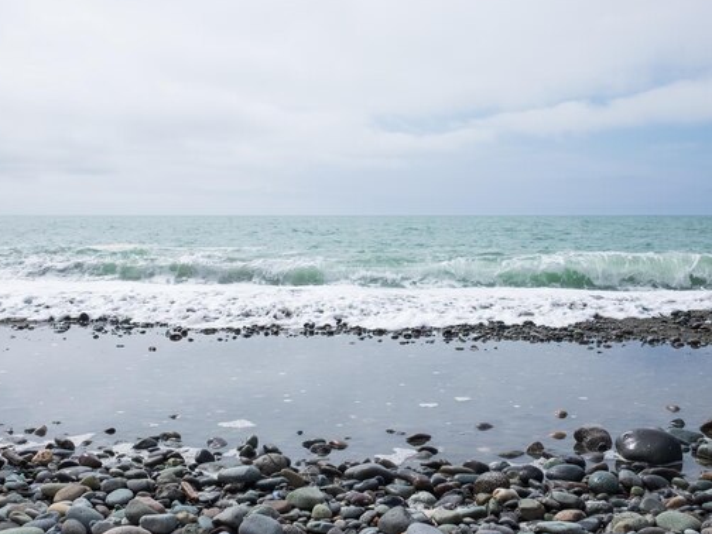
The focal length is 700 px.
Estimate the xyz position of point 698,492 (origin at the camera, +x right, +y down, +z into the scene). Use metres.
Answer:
(2.39, 1.58, 4.86)

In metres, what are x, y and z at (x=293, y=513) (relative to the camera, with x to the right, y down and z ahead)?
(-0.41, 1.60, 4.59)

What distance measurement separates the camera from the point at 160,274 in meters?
22.0

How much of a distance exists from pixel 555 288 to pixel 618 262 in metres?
3.61

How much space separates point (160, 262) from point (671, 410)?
18463 millimetres

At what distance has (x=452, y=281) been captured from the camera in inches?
825

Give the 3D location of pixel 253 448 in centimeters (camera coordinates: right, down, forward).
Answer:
(-86, 152, 593)

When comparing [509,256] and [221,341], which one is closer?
[221,341]

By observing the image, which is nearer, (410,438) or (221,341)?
(410,438)

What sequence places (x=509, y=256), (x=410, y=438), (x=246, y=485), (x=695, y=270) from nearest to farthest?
1. (x=246, y=485)
2. (x=410, y=438)
3. (x=695, y=270)
4. (x=509, y=256)

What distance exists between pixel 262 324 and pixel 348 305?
7.72ft

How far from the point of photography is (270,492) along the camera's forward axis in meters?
5.07

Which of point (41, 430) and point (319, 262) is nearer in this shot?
point (41, 430)

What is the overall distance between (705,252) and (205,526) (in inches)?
1270

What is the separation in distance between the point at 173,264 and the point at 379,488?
1836 centimetres

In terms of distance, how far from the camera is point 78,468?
5.47 meters

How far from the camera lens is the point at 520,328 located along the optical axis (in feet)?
40.8

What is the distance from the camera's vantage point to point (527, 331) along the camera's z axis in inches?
478

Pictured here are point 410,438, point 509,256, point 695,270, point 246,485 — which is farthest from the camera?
point 509,256

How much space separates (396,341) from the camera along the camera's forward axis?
1147cm

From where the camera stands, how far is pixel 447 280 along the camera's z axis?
21.1 metres

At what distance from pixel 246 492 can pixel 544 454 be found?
2.50 meters

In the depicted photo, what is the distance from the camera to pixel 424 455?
230 inches
